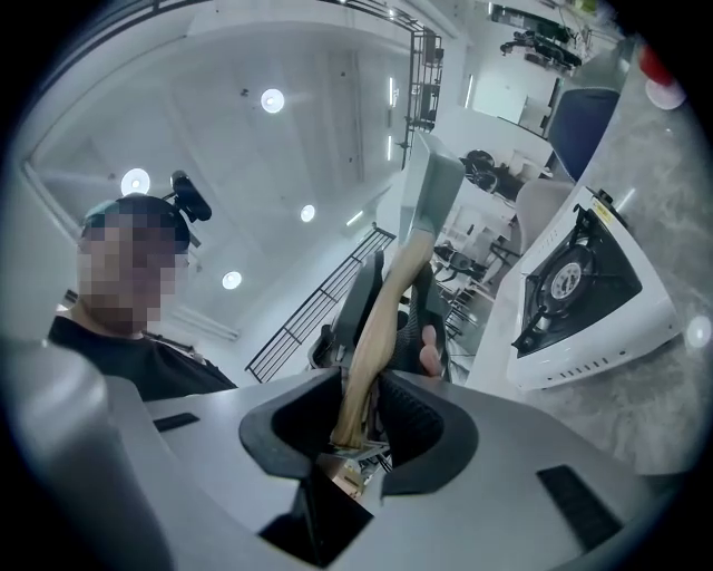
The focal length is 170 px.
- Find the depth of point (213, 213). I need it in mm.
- 3192 mm
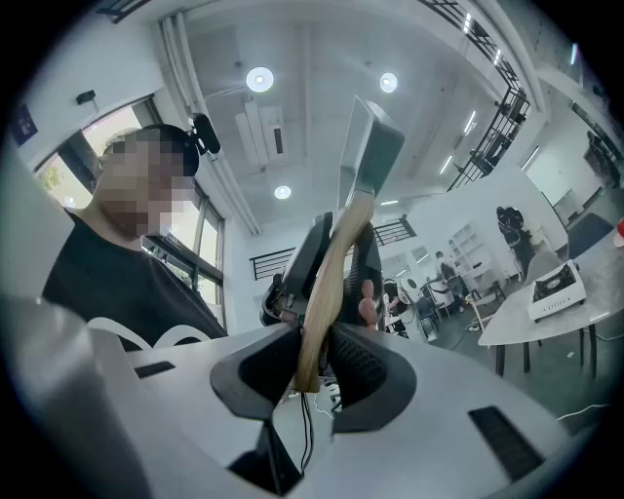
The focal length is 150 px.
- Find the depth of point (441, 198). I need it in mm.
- 3476 mm
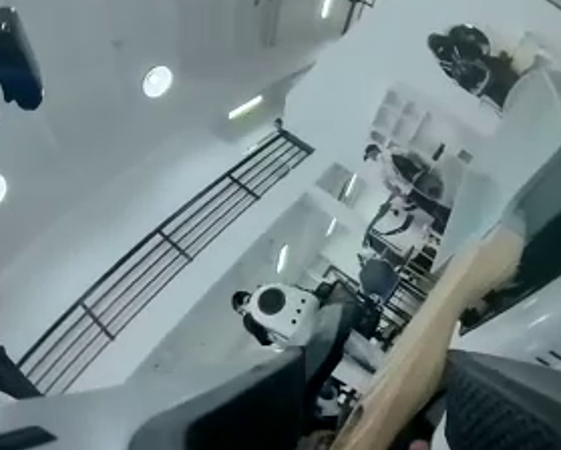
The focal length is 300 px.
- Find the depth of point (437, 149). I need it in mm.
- 3883 mm
